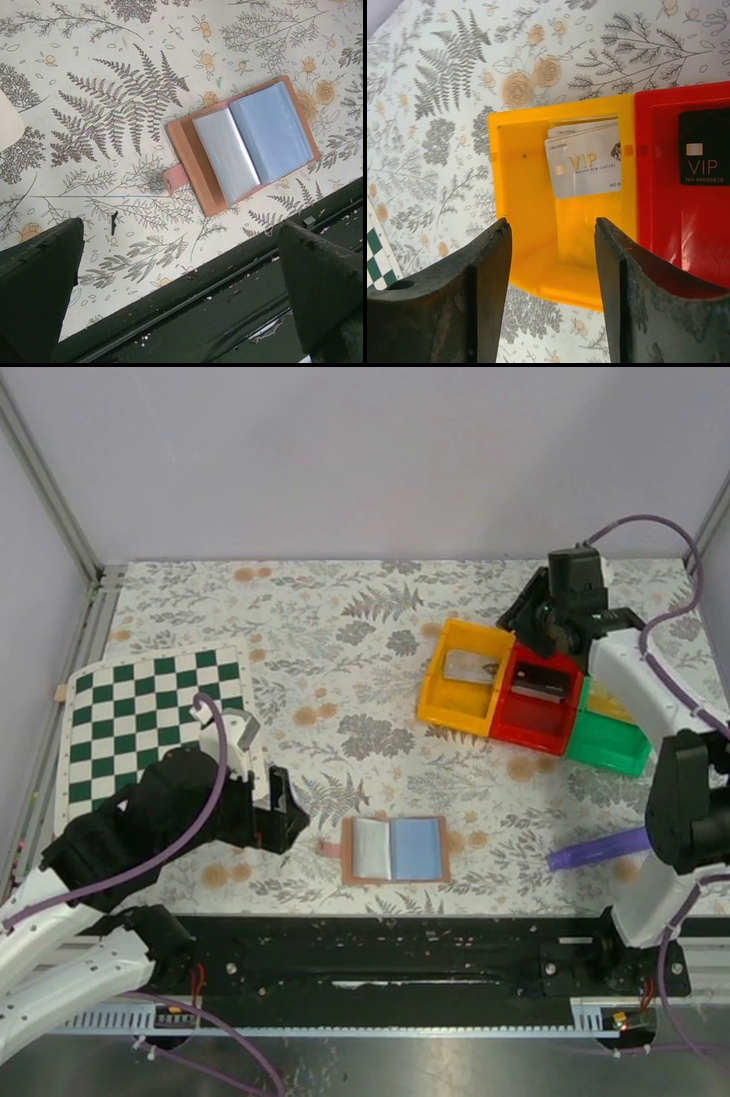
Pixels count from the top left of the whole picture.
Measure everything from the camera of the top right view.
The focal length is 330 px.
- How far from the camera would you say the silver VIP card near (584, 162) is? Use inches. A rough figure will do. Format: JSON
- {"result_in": 11}
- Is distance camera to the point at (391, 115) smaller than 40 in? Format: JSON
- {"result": true}
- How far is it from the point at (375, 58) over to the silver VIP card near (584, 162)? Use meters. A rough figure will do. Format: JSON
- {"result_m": 0.36}
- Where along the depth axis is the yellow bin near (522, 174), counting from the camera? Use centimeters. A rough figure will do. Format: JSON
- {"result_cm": 28}
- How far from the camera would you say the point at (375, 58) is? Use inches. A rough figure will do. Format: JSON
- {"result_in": 18}
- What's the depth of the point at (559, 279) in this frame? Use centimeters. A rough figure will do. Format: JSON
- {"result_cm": 31}
